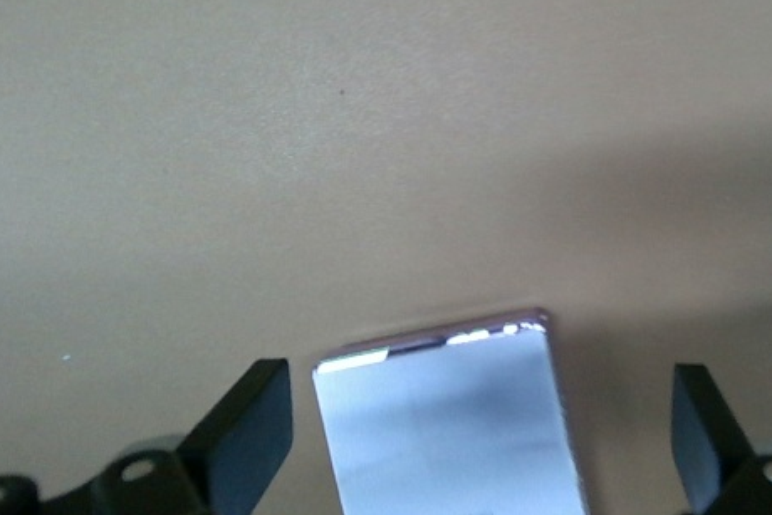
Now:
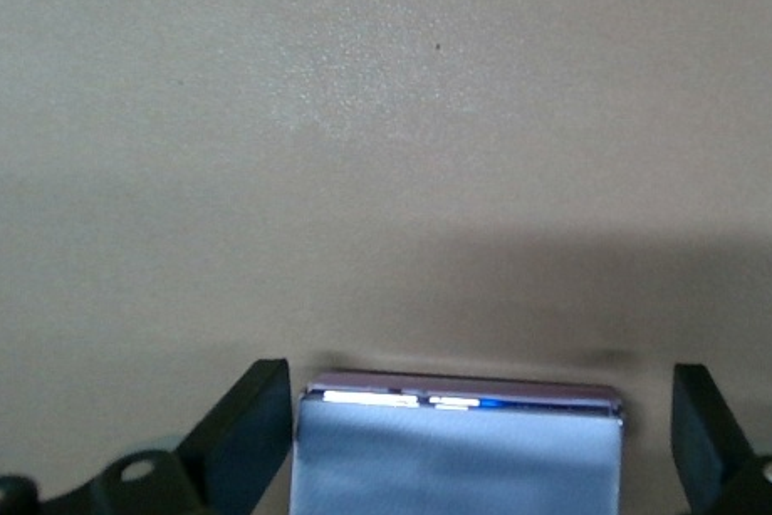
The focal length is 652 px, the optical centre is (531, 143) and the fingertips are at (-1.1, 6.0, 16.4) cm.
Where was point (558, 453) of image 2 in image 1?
[506, 366]
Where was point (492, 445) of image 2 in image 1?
[459, 374]
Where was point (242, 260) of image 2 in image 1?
[249, 288]
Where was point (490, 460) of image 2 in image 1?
[459, 383]
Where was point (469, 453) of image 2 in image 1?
[443, 387]
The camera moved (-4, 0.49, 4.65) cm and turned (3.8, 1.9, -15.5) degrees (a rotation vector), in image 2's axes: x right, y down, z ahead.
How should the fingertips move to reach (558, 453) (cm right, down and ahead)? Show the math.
Match in image 1: (506, 366)
Lens distortion: small
Corrected for the turn = (506, 366) rotated by (-3.8, -1.9, 15.5) degrees = (417, 397)
Parallax in x = 417 - 558 = -141 px
Pixels from centre = 417 - 531 = -114 px
Depth = (focal length * move right - pixels from centre * move ahead) / parallax = (652 * (-4) - (-114) * 4.65) / (-141) = (-2608 - (-530.1)) / (-141) = -2077.9 / (-141) = 14.7 cm
Right of the camera = (x - centre x) * depth / focal length = (558 - 531) * 14.7 / 652 = 0.6 cm
Down from the camera = (y - centre y) * depth / focal length = (453 - 143) * 14.7 / 652 = 7.0 cm
Offset = (right, down, depth) - fingertips = (0.6, 7.0, 14.7) - (-1.1, 6.0, 16.4) = (1.7, 1.0, -1.7) cm
Between the fingers? yes
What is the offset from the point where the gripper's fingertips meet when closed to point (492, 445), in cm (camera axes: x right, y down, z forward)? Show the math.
Match in image 1: (459, 374)
Lens distortion: small
Corrected for the turn = (459, 374) rotated by (-3.8, -1.9, 15.5) degrees = (368, 393)
Parallax in x = 368 - 492 = -124 px
Pixels from centre = 368 - 531 = -163 px
Depth = (focal length * move right - pixels from centre * move ahead) / parallax = (652 * (-4) - (-163) * 4.65) / (-124) = (-2608 - (-757.95)) / (-124) = -1850.05 / (-124) = 14.9 cm
Right of the camera = (x - centre x) * depth / focal length = (492 - 531) * 14.9 / 652 = -0.9 cm
Down from the camera = (y - centre y) * depth / focal length = (445 - 143) * 14.9 / 652 = 6.9 cm
Offset = (right, down, depth) - fingertips = (-0.9, 6.9, 14.9) - (-1.1, 6.0, 16.4) = (0.2, 0.9, -1.5) cm
Between the fingers? yes
